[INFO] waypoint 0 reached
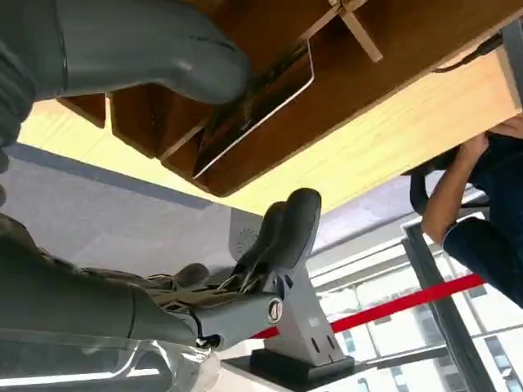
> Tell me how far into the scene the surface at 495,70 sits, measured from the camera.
35.9 centimetres
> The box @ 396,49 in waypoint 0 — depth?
13.3 centimetres
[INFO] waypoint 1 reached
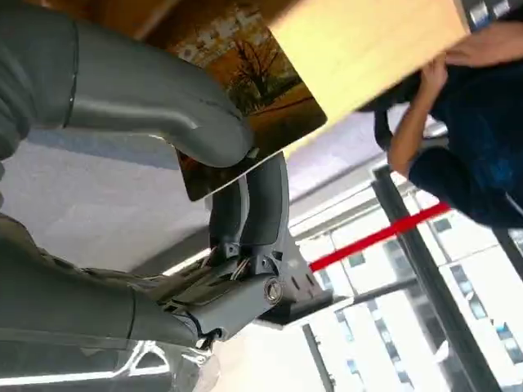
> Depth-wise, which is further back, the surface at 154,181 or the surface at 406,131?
The surface at 154,181
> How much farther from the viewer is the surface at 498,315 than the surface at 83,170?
78.8 centimetres
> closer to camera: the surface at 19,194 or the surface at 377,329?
The surface at 19,194
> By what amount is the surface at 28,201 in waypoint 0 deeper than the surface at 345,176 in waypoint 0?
128.4 centimetres
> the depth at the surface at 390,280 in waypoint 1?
313.3 centimetres
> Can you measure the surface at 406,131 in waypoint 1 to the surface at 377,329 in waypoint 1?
280.8 centimetres
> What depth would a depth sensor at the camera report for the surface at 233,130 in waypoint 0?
12.4 centimetres
